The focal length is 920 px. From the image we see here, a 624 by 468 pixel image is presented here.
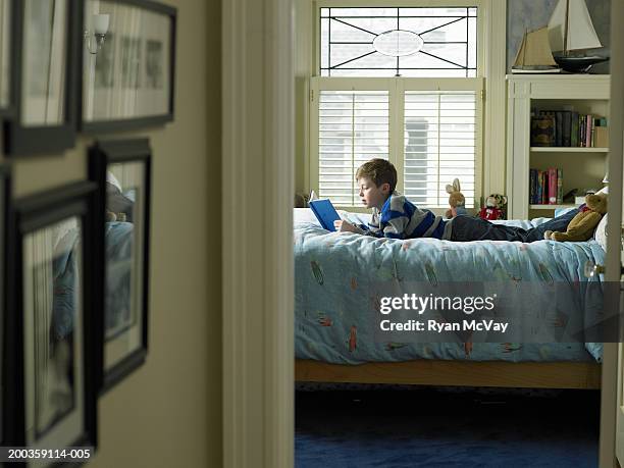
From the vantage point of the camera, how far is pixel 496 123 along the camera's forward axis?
6668 mm

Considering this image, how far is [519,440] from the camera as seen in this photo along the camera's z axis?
11.5ft

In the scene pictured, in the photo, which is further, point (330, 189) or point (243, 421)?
point (330, 189)

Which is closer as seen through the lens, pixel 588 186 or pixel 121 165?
pixel 121 165

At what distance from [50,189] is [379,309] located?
2676 mm

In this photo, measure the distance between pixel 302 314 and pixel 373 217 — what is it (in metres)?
0.90

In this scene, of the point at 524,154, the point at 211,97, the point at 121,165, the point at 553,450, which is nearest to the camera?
the point at 121,165

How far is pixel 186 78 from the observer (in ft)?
5.13

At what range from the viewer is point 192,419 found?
1672mm

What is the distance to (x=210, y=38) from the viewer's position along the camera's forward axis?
5.63 ft

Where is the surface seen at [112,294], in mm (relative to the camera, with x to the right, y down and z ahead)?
(-261, 79, 1200)

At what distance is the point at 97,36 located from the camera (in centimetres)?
122

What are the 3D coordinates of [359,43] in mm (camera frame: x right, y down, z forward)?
(353, -1418, 6816)

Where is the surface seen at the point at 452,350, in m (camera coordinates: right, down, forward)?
(0.55, 0.45, 3.58)

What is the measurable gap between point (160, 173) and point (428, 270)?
91.2 inches

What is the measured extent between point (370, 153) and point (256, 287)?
5067 mm

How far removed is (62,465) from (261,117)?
0.89 metres

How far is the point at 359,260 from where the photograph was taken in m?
3.62

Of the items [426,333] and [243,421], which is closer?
[243,421]

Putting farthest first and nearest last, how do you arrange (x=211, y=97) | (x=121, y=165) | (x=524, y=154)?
(x=524, y=154) → (x=211, y=97) → (x=121, y=165)

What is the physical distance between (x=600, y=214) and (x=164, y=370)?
9.13ft

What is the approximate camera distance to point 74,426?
3.52 feet

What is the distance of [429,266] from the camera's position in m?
3.61
